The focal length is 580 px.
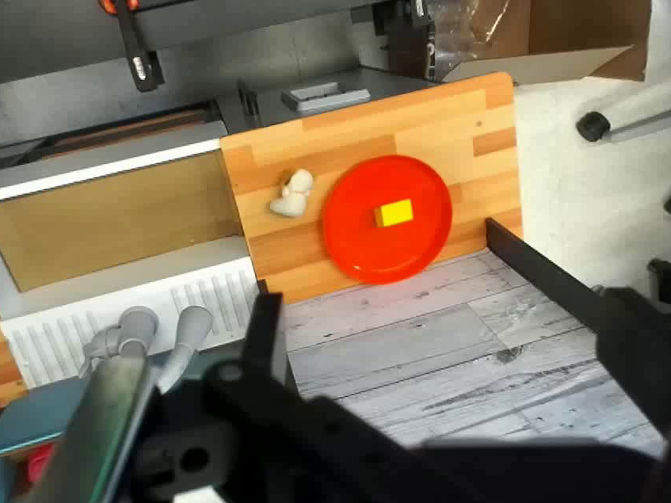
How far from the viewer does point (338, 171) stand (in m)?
0.75

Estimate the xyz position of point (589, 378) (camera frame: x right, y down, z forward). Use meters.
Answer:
(0.242, 0.121, 0.550)

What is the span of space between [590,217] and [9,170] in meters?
1.31

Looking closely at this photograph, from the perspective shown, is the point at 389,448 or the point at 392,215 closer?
the point at 389,448

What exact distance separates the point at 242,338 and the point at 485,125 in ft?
1.45

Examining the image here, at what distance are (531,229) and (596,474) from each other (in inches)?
57.51

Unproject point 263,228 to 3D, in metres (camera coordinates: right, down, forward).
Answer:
(-0.094, -0.030, 0.762)

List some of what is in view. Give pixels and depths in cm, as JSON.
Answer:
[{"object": "faucet", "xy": [138, 329], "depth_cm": 73.2}]

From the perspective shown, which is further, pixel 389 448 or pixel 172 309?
pixel 172 309

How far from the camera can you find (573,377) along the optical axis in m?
0.56

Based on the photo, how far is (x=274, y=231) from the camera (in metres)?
0.77

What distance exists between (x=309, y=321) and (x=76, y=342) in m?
0.31

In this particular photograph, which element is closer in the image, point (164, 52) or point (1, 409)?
point (1, 409)

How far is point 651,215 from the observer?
1531 mm

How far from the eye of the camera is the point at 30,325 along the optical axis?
2.450 feet

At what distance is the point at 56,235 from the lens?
81.3 centimetres

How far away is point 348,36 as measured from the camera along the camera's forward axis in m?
1.23

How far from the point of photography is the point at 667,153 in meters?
1.47
